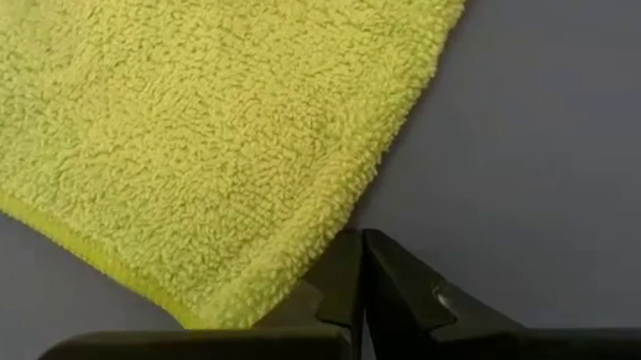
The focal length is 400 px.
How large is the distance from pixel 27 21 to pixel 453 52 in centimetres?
12.1

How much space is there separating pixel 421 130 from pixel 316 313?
0.062 meters

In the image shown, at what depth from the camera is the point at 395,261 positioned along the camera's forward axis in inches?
3.26

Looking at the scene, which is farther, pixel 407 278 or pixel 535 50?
pixel 535 50

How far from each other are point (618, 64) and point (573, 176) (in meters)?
0.033

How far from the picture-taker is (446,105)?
10.7 cm

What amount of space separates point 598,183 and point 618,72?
3.1cm

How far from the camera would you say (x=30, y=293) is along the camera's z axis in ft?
0.354

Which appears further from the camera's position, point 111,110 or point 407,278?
point 111,110

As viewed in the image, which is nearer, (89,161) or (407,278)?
(407,278)

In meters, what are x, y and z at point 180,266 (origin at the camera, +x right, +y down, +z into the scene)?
(-0.036, 0.022, 0.104)

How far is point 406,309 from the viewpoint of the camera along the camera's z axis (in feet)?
0.217

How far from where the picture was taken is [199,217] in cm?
10.5

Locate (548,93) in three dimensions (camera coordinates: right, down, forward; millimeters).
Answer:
(61, -23, 105)

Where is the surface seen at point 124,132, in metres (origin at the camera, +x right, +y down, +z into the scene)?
(-0.054, -0.013, 0.110)

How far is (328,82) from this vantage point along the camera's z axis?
10.7 cm

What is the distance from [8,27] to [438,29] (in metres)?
0.121

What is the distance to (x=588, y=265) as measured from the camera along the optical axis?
3.85 inches

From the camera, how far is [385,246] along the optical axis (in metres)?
0.092

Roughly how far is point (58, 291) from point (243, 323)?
5.3 cm

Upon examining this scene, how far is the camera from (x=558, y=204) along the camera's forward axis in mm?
100
